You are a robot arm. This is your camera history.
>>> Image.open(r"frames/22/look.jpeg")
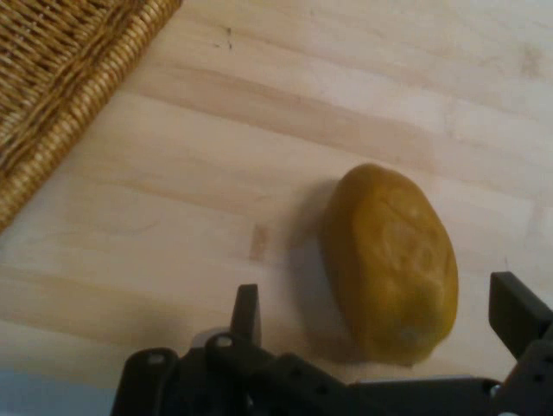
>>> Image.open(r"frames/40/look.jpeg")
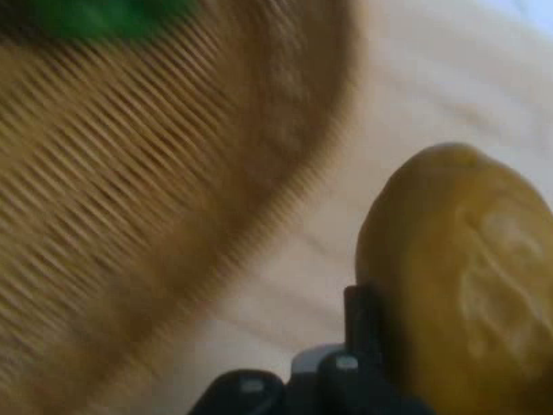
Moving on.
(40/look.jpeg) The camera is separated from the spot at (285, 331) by 35.1cm.
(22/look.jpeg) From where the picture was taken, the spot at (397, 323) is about 21.7cm away.
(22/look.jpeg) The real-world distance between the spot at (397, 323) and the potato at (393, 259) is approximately 2.7cm.
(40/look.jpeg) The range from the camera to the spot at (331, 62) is 34.9cm.
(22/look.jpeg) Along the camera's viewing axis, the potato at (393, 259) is 21.6cm out.
